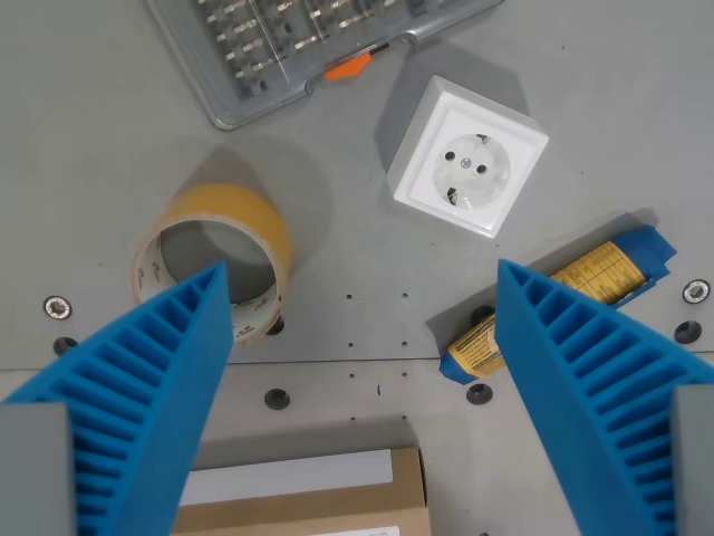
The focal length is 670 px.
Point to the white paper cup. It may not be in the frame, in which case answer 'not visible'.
not visible
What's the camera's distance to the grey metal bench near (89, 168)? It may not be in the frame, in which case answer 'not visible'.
395 mm
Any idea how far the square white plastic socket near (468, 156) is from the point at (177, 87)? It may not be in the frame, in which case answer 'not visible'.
164 mm
